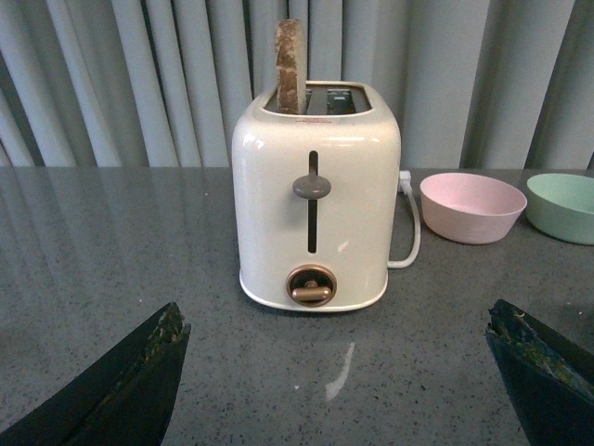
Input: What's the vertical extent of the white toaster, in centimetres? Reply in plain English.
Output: It's 16.0 cm tall.
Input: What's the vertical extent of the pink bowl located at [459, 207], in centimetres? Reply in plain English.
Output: I'd say 4.6 cm.
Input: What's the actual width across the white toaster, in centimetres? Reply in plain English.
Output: roughly 11.7 cm
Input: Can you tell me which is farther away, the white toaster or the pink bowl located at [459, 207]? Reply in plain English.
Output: That would be the pink bowl.
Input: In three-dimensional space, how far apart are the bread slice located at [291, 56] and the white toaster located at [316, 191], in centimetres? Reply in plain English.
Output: Best guess: 13.6 cm.
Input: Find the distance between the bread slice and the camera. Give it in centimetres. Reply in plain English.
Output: Close to 29.4 cm.
